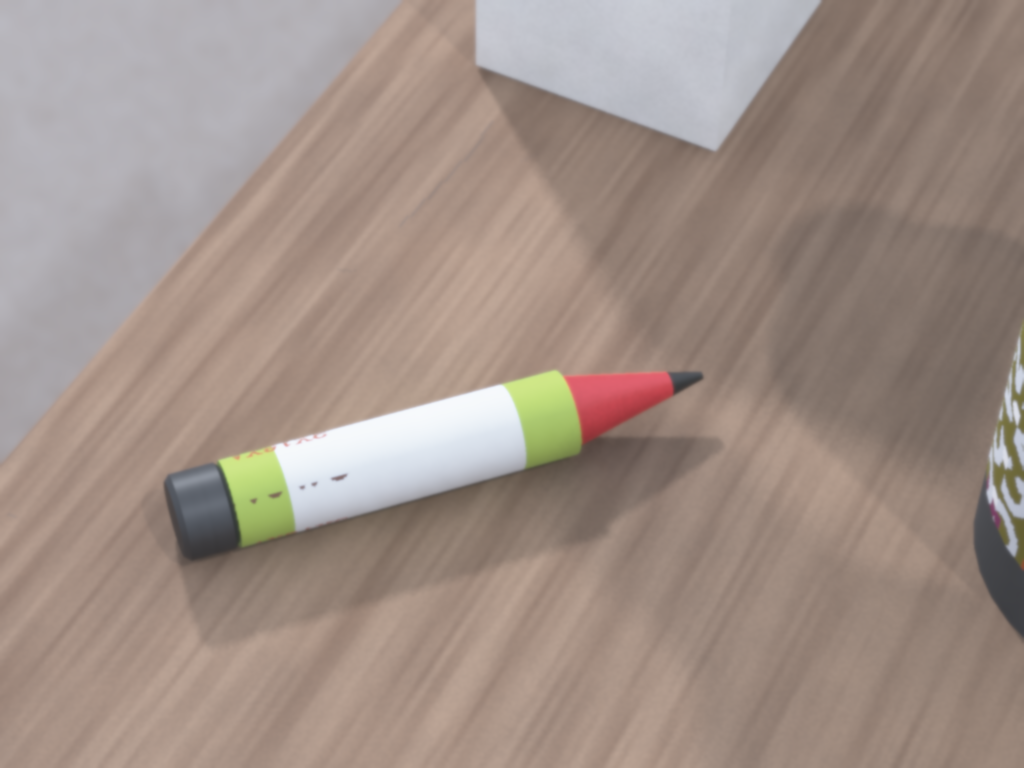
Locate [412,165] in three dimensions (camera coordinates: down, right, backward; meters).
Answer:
(-0.044, -0.020, -0.477)

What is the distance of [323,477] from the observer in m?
0.405

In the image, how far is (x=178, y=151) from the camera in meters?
1.205

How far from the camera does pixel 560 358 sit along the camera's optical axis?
1.452ft

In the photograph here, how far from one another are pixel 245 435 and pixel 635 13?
115 millimetres

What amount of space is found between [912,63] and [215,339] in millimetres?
162

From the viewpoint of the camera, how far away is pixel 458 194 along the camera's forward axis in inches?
18.56

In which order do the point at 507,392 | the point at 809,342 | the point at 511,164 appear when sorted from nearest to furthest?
the point at 507,392
the point at 809,342
the point at 511,164

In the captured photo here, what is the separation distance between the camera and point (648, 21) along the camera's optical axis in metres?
0.464

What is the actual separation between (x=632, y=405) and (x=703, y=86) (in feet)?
0.263

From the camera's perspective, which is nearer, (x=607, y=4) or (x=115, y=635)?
(x=115, y=635)

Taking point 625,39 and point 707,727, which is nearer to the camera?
point 707,727

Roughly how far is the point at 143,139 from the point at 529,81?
27.69 inches

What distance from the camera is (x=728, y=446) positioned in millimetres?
429

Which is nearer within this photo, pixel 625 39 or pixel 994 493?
pixel 994 493

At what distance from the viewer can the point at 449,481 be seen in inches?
16.26

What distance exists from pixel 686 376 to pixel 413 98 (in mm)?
100

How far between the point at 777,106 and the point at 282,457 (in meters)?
0.145

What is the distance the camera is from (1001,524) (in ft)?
1.297

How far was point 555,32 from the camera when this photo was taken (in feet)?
1.570

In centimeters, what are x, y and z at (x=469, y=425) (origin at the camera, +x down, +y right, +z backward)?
(0.7, -0.7, -41.2)

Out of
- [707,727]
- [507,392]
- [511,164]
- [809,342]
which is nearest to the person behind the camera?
[707,727]

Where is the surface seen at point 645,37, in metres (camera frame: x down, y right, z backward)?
(-0.069, 0.026, -0.467)
